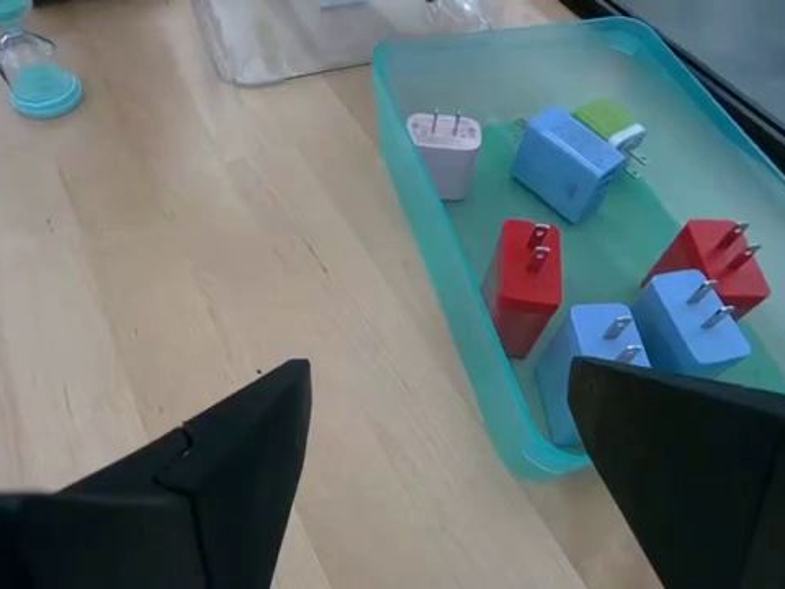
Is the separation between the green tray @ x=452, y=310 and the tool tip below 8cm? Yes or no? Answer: no
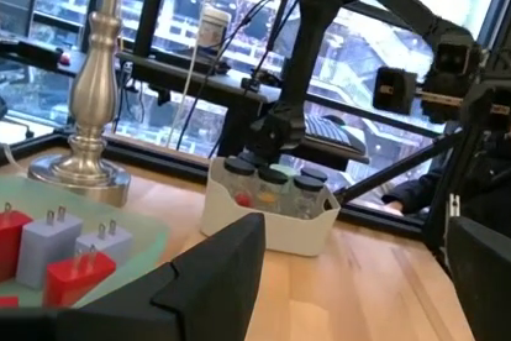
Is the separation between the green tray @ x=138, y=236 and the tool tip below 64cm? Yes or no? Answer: yes
